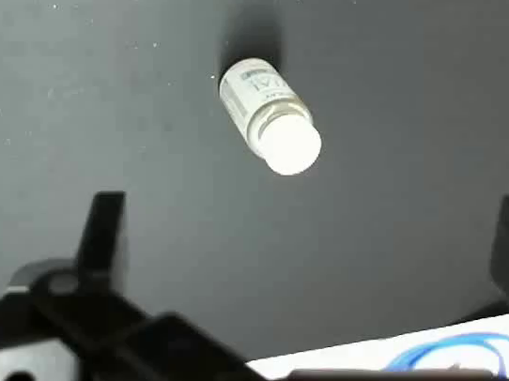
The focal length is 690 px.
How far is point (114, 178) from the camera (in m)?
0.588
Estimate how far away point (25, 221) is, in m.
0.589
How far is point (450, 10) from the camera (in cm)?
58.2
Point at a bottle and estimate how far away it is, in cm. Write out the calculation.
Pixel: (269, 112)
Edge pixels: (244, 138), (296, 95)
Apparent size = √((296 − 244)² + (138 − 95)²) = 67 px
Actual size ≈ 4.8 cm
Depth = focal length × actual size / apparent size = 690 × 4.8 / 67 = 49.4 cm
